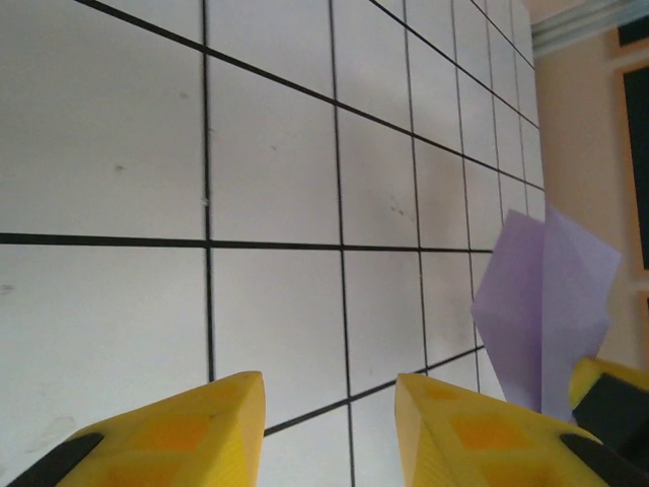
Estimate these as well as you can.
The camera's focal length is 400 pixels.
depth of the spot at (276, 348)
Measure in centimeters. ~22.2 centimeters
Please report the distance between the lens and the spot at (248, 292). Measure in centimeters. ~21.2 centimeters
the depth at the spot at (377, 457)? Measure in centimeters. ~27.9 centimeters
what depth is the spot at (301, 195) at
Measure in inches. ~9.7 inches
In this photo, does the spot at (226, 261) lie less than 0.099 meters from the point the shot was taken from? no
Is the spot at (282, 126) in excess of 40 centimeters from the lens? no
